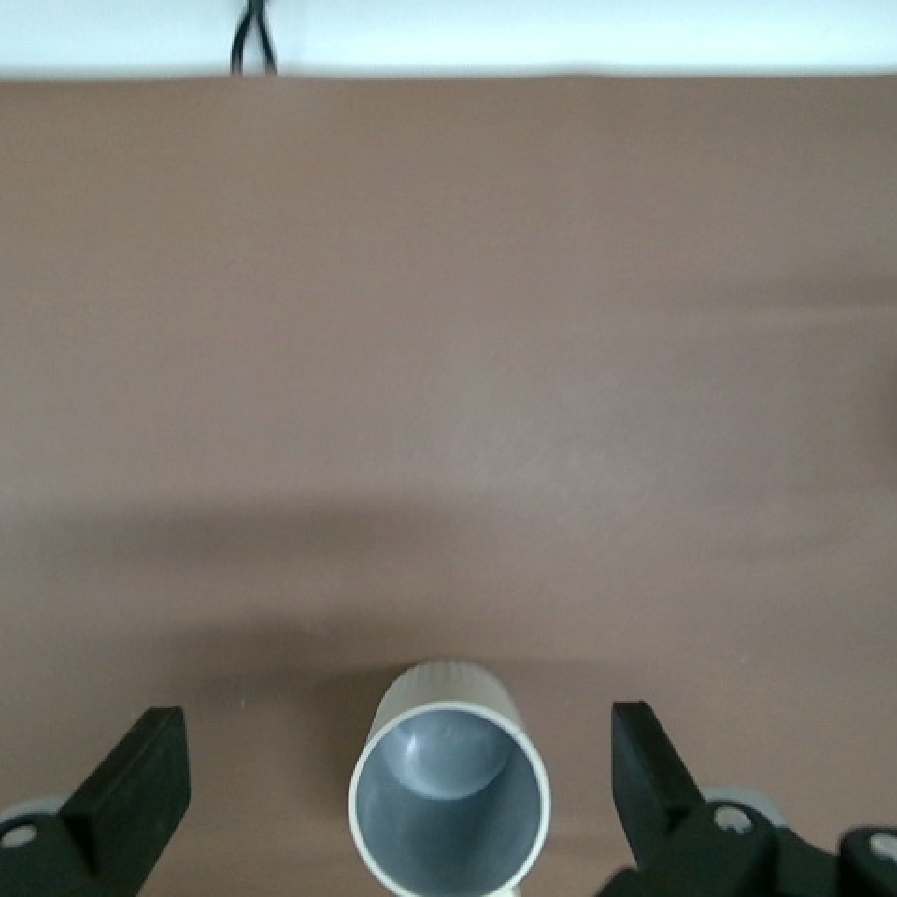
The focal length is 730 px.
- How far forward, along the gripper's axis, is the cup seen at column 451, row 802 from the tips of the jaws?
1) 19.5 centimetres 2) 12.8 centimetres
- 1)
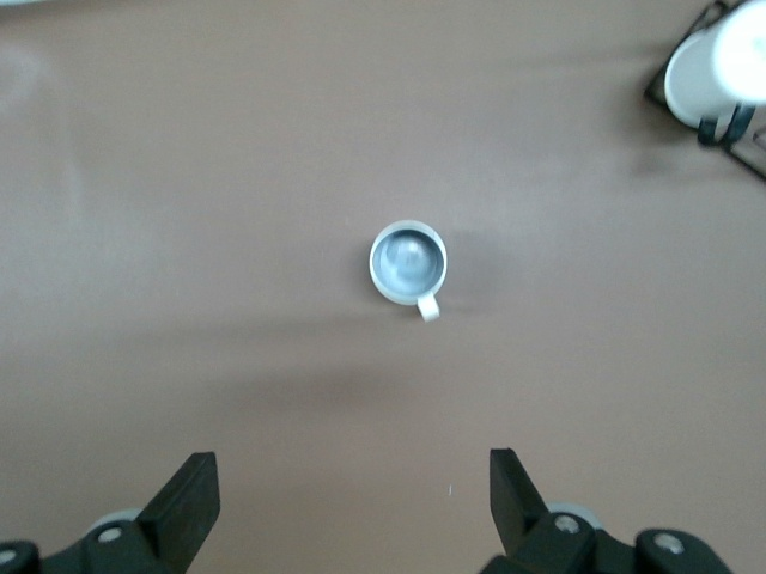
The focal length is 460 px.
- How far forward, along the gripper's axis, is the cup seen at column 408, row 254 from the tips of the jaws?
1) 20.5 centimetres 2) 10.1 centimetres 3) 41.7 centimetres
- 3)
